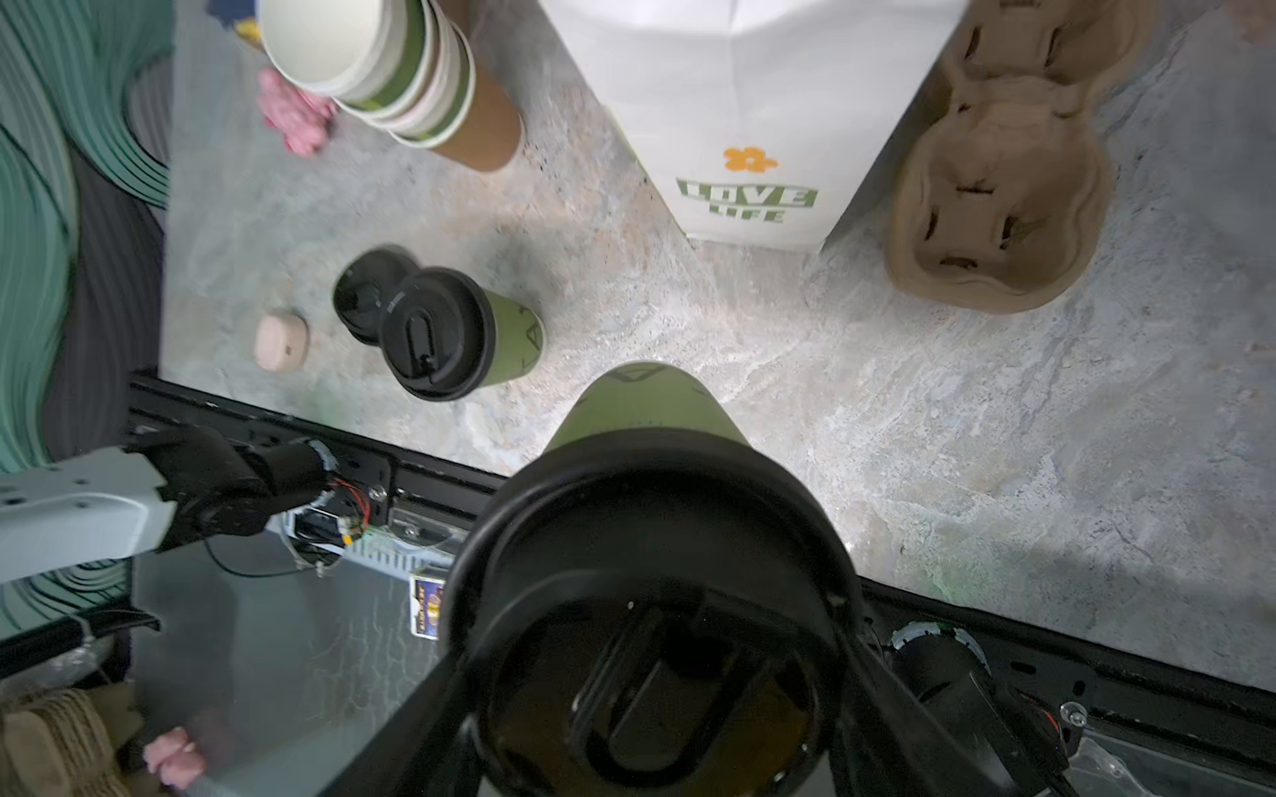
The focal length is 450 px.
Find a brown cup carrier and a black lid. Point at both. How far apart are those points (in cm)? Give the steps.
Brown cup carrier: at (1003, 192), depth ≈ 29.5 cm
Black lid: at (436, 319), depth ≈ 30.4 cm
Gap across the image ≈ 38.5 cm
Depth gap = 30.4 - 29.5 = 0.9 cm
Distance = √(gap across the image² + depth gap²) = √(38.5² + 0.9²) = 38.5 cm
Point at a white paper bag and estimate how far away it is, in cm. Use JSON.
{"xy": [755, 97], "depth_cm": 15.5}
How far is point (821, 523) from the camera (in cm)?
8.3
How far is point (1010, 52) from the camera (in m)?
0.291
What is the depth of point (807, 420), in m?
0.361
